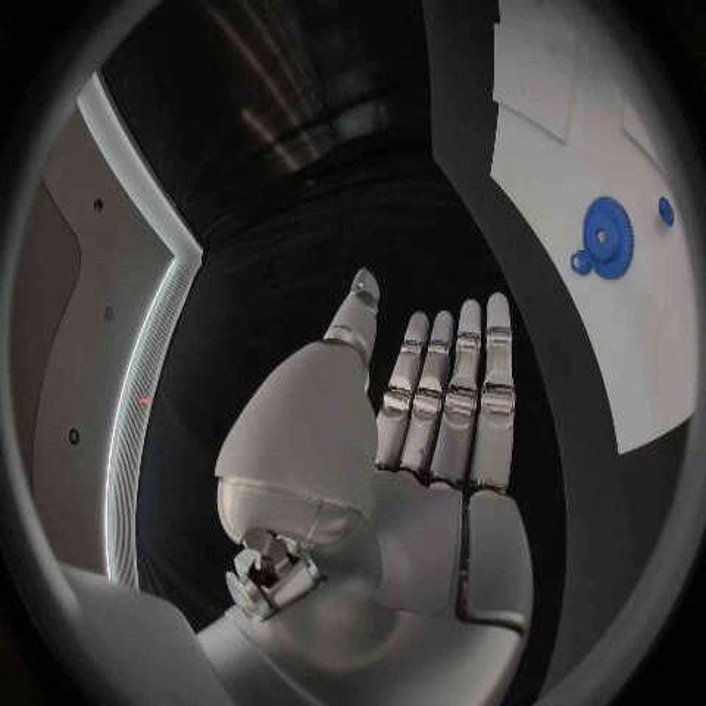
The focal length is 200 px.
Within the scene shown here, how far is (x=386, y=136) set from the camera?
797 mm

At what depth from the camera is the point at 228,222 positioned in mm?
1244

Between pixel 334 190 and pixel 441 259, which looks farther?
pixel 334 190

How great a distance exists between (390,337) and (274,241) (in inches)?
33.87

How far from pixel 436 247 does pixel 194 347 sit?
4.266 ft

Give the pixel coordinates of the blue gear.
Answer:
(603,231)

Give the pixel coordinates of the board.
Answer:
(589, 119)

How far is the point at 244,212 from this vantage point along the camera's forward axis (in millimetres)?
1192

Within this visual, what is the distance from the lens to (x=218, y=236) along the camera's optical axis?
132.4 centimetres

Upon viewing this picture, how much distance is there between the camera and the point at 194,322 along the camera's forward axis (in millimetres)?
1016

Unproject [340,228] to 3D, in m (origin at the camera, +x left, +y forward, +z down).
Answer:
(0.079, 0.909, -0.493)

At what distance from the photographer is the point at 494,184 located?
0.225m

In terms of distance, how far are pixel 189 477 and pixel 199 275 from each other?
47.65 inches

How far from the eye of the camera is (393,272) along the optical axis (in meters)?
0.728

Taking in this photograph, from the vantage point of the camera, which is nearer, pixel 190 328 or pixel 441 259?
pixel 441 259

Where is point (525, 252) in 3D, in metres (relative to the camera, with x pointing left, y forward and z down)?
(-0.238, 0.207, -0.114)

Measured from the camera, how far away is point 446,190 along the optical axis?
834mm

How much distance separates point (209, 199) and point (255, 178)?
446mm

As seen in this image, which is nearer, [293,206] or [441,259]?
[441,259]
